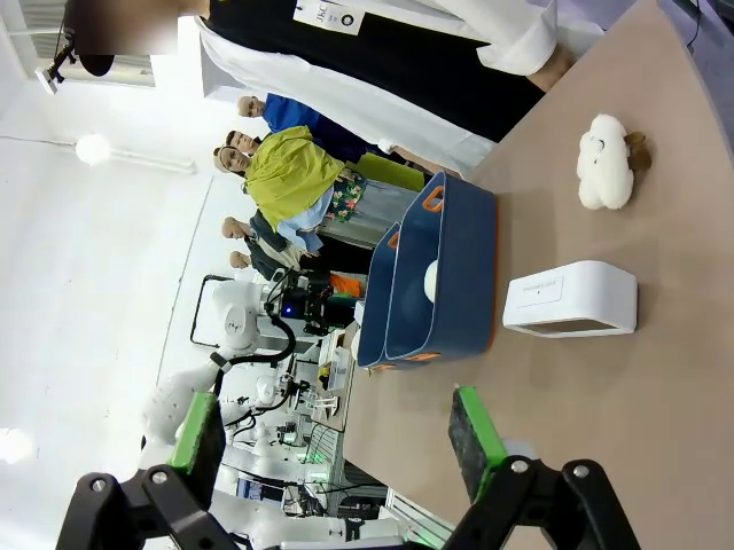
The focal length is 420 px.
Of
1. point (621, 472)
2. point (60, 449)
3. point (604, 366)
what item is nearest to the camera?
point (621, 472)

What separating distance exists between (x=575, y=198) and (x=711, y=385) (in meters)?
0.268

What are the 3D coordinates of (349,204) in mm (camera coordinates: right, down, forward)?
(-104, -429, 2260)

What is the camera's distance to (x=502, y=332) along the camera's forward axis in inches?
20.68

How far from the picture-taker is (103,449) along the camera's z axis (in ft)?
12.863

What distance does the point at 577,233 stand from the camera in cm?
41.4

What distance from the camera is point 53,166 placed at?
440.2 cm

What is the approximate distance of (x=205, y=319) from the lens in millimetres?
4950

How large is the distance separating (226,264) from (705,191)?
540.1 centimetres

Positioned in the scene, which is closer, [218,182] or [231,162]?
[231,162]

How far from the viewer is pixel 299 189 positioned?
85.87 inches

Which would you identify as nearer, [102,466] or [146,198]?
[102,466]

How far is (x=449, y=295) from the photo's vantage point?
20.86 inches

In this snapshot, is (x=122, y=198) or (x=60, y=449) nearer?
(x=60, y=449)

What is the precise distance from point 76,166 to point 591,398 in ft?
20.292

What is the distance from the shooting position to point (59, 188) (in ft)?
14.402

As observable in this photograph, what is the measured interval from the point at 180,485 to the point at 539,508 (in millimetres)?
89

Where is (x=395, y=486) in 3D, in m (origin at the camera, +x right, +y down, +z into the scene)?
(0.052, 0.398, 0.748)

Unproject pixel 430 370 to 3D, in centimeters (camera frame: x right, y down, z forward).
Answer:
(11.3, 15.9, 73.6)

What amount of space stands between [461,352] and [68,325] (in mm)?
5189

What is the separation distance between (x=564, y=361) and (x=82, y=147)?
13.642 ft

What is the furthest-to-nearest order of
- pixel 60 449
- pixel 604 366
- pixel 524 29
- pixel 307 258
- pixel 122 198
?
pixel 122 198, pixel 60 449, pixel 307 258, pixel 524 29, pixel 604 366

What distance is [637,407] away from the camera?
0.284m
